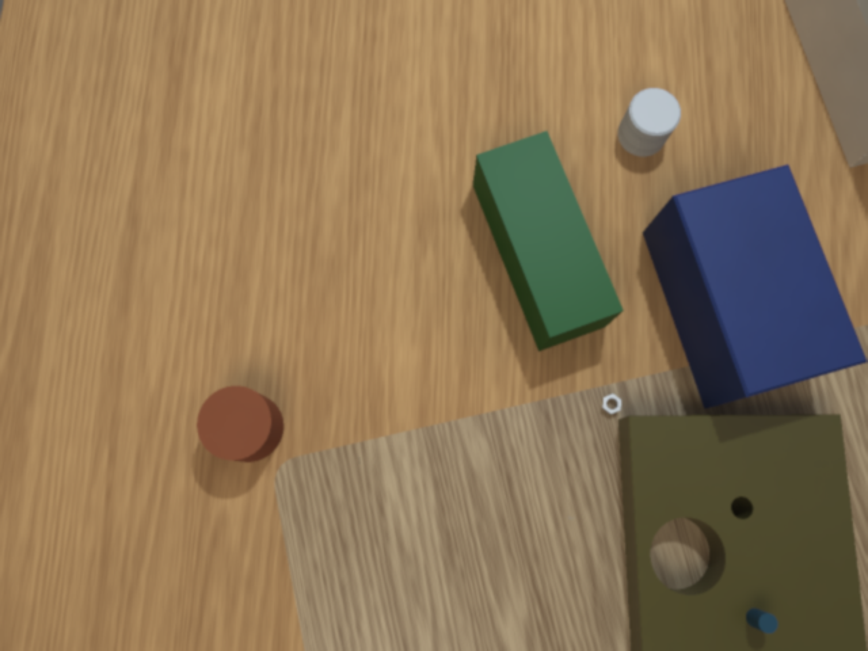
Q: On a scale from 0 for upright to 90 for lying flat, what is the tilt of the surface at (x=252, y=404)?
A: approx. 90°
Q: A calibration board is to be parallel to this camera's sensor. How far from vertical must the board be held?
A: approx. 78°
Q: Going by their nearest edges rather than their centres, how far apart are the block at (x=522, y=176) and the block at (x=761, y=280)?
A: approx. 3.8 centimetres
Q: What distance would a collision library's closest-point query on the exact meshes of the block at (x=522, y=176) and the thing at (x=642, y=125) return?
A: approx. 5.1 centimetres
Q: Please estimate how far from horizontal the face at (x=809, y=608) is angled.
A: approx. 0°
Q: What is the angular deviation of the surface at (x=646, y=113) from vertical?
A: approx. 90°
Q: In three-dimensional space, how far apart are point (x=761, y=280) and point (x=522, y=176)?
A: approx. 13.0 centimetres
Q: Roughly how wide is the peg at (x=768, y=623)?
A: approx. 0.9 centimetres
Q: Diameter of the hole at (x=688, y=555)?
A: approx. 3.8 centimetres
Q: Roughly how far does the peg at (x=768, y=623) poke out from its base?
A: approx. 1.6 centimetres
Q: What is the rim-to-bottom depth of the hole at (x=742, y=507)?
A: approx. 1.7 centimetres
